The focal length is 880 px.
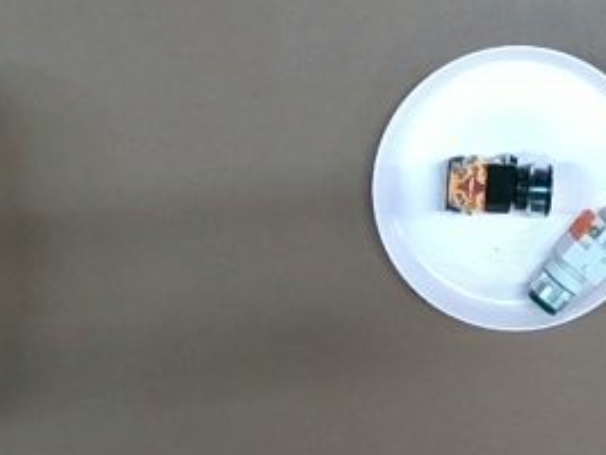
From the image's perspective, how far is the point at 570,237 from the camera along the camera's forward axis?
54.8 centimetres

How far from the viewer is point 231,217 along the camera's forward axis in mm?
605

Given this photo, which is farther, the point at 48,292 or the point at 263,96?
the point at 48,292

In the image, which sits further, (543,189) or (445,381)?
(445,381)

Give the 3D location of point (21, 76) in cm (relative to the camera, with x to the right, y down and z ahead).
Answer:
(-18.4, -10.1, 61.2)

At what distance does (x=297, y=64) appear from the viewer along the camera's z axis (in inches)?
22.81

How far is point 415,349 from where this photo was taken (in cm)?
59.9

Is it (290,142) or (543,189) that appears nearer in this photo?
(543,189)

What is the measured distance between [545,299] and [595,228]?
5.5 centimetres

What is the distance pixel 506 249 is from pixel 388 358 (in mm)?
111

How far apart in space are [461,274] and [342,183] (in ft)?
0.326

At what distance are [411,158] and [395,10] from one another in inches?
3.78

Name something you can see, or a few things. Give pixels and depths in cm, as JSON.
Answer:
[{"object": "switch", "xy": [500, 189], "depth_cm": 54.2}]

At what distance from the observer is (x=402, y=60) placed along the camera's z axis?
56.8cm

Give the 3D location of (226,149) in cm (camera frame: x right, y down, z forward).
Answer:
(-4.9, -5.3, 59.7)

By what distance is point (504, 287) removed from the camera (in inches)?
22.72

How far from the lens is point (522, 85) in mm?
553

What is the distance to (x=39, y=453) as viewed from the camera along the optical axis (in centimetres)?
65.8
